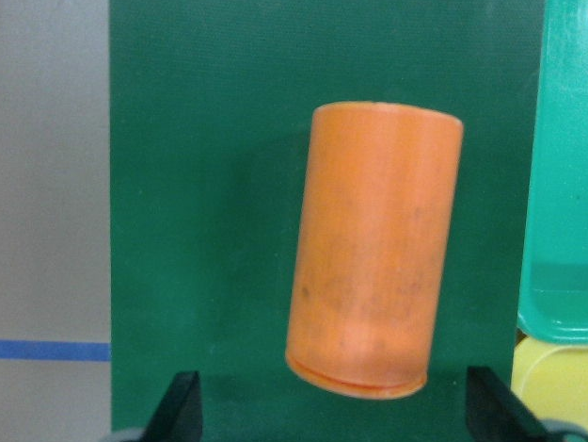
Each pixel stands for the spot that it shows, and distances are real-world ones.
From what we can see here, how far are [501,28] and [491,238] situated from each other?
0.07m

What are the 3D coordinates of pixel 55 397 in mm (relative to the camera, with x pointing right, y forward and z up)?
(-125, 228, -92)

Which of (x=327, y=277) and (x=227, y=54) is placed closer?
(x=327, y=277)

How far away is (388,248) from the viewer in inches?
4.86

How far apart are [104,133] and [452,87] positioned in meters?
0.16

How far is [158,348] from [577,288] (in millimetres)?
213

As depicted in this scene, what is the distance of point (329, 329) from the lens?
128 millimetres

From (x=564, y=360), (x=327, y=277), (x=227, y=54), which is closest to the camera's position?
(x=327, y=277)

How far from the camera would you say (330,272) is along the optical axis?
12.7 centimetres

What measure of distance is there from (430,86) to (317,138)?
0.05 metres

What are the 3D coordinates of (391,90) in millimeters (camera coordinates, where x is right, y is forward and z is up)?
(34, 152, 46)

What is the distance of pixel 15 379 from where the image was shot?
0.23 m

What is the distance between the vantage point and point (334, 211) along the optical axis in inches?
4.94

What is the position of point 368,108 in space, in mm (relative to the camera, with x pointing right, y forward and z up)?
(21, 121, 31)

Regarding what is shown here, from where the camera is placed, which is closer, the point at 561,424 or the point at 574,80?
the point at 574,80

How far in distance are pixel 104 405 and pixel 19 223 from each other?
10.3 cm

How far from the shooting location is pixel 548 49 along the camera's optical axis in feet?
0.72

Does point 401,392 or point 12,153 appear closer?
point 401,392

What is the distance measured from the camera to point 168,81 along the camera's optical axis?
5.80 inches

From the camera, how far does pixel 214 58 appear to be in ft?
0.48

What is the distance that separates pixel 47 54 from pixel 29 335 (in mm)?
139

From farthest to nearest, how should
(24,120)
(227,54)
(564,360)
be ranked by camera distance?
1. (564,360)
2. (24,120)
3. (227,54)

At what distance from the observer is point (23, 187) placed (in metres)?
0.21
